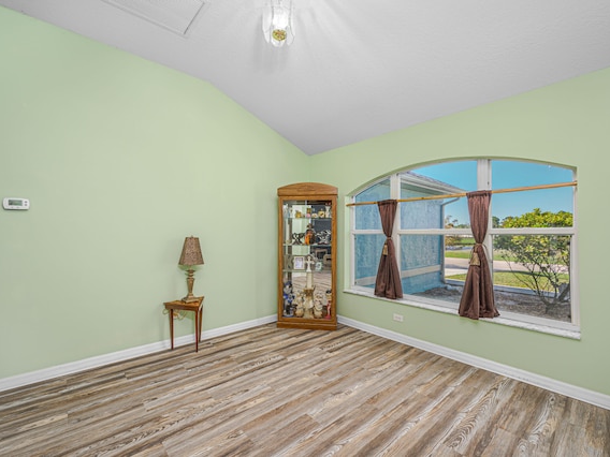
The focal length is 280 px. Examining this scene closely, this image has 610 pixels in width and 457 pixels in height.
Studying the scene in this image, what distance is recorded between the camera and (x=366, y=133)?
3.73 metres

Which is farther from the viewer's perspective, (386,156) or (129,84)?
(386,156)

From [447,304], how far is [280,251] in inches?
85.4

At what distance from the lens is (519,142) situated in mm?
2595

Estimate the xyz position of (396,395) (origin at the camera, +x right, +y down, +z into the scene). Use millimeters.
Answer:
(765, 1389, 2338)

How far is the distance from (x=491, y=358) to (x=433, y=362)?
527 millimetres

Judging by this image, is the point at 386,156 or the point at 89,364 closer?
the point at 89,364

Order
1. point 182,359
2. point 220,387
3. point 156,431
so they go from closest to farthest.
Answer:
point 156,431 < point 220,387 < point 182,359

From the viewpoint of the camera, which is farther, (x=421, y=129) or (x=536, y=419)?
(x=421, y=129)

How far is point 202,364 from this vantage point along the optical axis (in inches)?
113

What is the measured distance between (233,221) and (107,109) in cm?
179

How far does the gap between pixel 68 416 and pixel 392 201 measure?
12.1 ft

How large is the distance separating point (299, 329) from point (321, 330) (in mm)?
308

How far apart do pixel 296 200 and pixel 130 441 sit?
9.91ft

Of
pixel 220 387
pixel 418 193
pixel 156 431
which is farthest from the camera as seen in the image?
pixel 418 193

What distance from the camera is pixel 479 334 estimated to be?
2.81 m

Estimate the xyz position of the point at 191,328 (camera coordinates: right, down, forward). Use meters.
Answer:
(-1.38, 1.22, 3.43)

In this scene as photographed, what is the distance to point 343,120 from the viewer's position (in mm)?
3591

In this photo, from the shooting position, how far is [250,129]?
3.95 m

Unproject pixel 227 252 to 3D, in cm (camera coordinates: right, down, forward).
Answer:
(-103, 32, 373)

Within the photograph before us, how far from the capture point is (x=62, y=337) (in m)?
2.65

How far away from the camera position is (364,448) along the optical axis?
69.6 inches

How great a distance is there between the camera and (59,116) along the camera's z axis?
2655 mm
